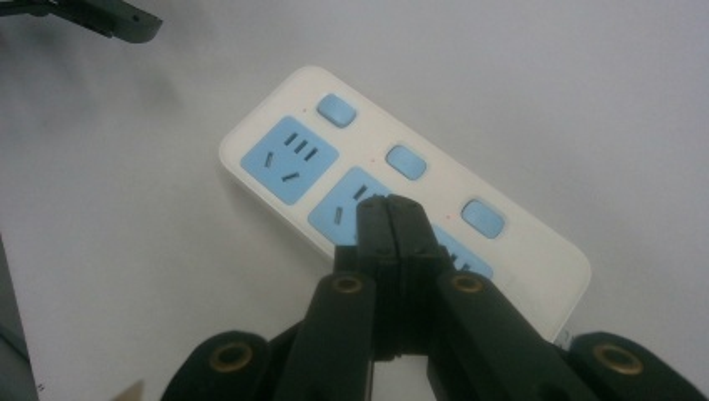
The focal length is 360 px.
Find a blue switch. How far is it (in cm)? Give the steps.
Location: (485, 221)
Edges: (467, 206), (500, 231)
Size in pixels = √((500 − 467)² + (231 − 206)²) = 41 px
True size ≈ 1.8 cm
Depth = focal length × true size ÷ size in pixels = 360 × 1.8 ÷ 41 = 15.8 cm
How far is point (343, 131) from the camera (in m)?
0.172
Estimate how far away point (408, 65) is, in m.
0.218
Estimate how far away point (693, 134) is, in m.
0.204
